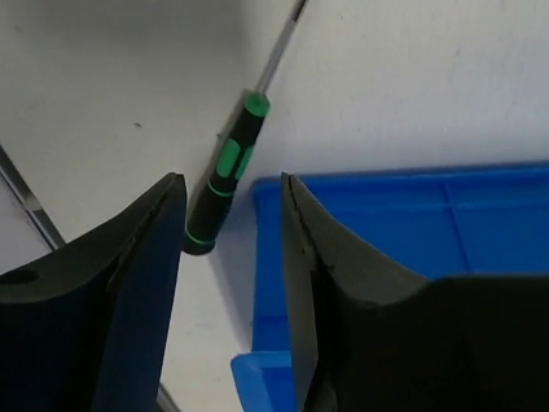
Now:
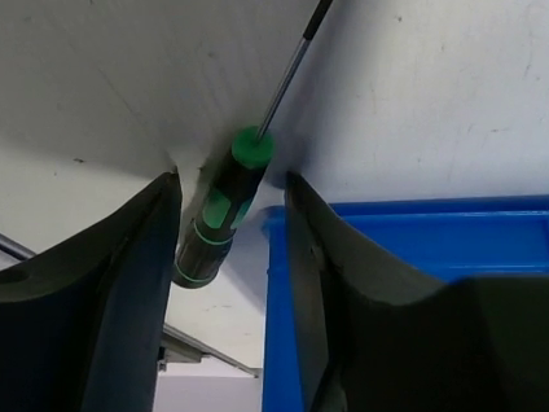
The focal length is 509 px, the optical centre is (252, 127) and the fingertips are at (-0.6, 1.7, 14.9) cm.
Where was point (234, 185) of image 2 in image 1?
[242, 134]
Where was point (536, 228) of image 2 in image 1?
[437, 187]
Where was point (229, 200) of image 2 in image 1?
[239, 145]
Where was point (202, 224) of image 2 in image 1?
[215, 177]
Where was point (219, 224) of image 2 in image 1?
[228, 172]
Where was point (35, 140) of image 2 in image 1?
[115, 104]
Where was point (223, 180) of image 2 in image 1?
[235, 130]
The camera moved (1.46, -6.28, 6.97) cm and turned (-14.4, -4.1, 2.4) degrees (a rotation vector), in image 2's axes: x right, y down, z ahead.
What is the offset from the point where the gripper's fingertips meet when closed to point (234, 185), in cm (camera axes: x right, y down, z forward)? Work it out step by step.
In image 1: (242, 134)
Lens distortion: small
Corrected for the turn = (242, 134) rotated by (14.4, 4.1, -2.4) degrees = (276, 3)
Parallax in y = 3 − 185 = -182 px
Pixels from centre = 3 − 127 = -124 px
Depth = (focal length × move down − pixels from centre × move ahead) ÷ parallax = (509 × (-6.28) − (-124) × 6.97) ÷ (-182) = (-3196.52 − (-864.28)) ÷ (-182) = -2332.24 ÷ (-182) = 12.8 cm
Right of the camera = (x − centre x) × depth ÷ focal length = (234 − 252) × 12.8 ÷ 509 = -0.5 cm
Down from the camera = (y − centre y) × depth ÷ focal length = (185 − 127) × 12.8 ÷ 509 = 1.5 cm
From the fingertips = (right, down, depth) − fingertips = (-0.5, 1.5, 12.8) − (-0.6, 1.7, 14.9) = (0.1, -0.2, -2.1) cm
Is that point where the fingertips would close? maybe
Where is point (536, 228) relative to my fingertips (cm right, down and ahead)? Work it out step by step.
In image 1: (437, 187)
Lens distortion: small
Corrected for the turn = (437, 187) rotated by (14.4, 4.1, -2.4) degrees = (480, 49)
Parallax in y = 49 − 228 = -179 px
Pixels from centre = 49 − 127 = -78 px
Depth = (focal length × move down − pixels from centre × move ahead) ÷ parallax = (509 × (-6.28) − (-78) × 6.97) ÷ (-179) = (-3196.52 − (-543.66)) ÷ (-179) = -2652.86 ÷ (-179) = 14.8 cm
Right of the camera = (x − centre x) × depth ÷ focal length = (536 − 252) × 14.8 ÷ 509 = 8.3 cm
Down from the camera = (y − centre y) × depth ÷ focal length = (228 − 127) × 14.8 ÷ 509 = 2.9 cm
From the fingertips = (right, down, depth) − fingertips = (8.3, 2.9, 14.8) − (-0.6, 1.7, 14.9) = (8.9, 1.2, -0.1) cm
Is that point where the fingertips would close? no
